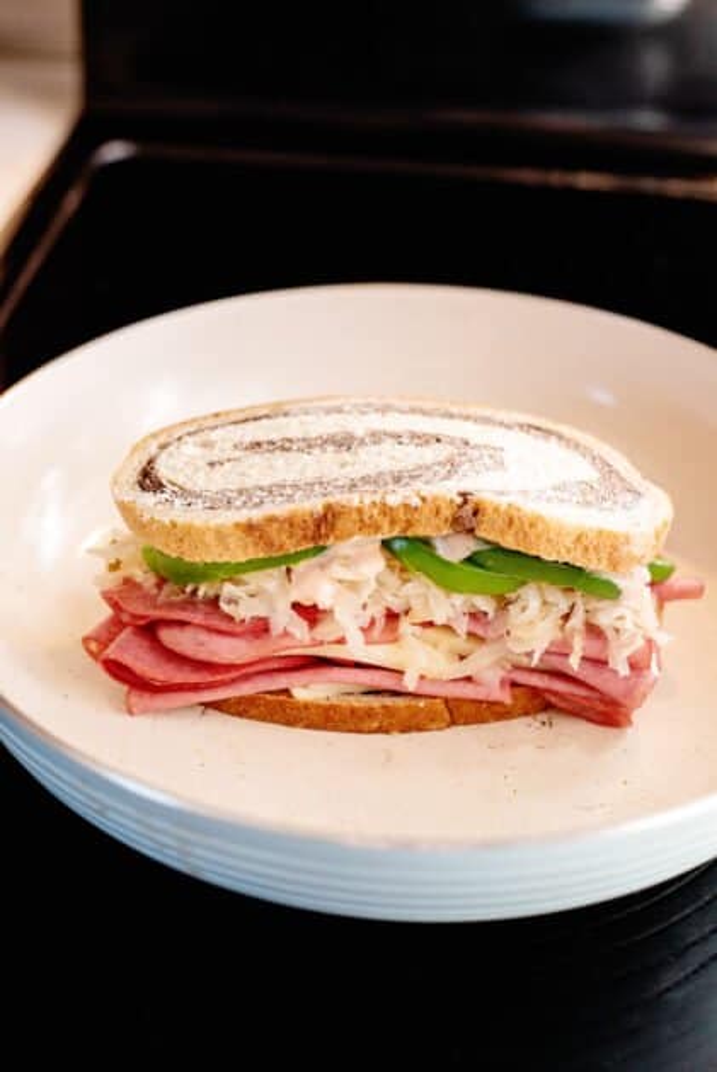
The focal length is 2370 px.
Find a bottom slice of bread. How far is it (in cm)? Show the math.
Position in the image: (378, 710)
Opposite edges: (212, 707), (545, 707)
Size in the image = 545 - 212 = 333 px
Real size: about 8.5 cm
Depth = focal length * real size / size in the image = 2370 * 8.5 / 333 = 60.5 cm
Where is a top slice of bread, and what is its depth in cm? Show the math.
Position in the image: (389, 480)
Opposite edges: (118, 470), (670, 501)
Size in the image = sqrt((670 - 118)^2 + (501 - 470)^2) = 553 px
Real size: about 14.4 cm
Depth = focal length * real size / size in the image = 2370 * 14.4 / 553 = 61.7 cm
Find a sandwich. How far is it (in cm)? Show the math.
Position in the image: (385, 567)
Opposite edges: (104, 562), (702, 587)
Size in the image = sqrt((702 - 104)^2 + (587 - 562)^2) = 599 px
Real size: about 15.3 cm
Depth = focal length * real size / size in the image = 2370 * 15.3 / 599 = 60.5 cm
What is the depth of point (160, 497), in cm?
61.2
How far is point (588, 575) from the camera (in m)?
0.60
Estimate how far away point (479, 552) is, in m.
0.61
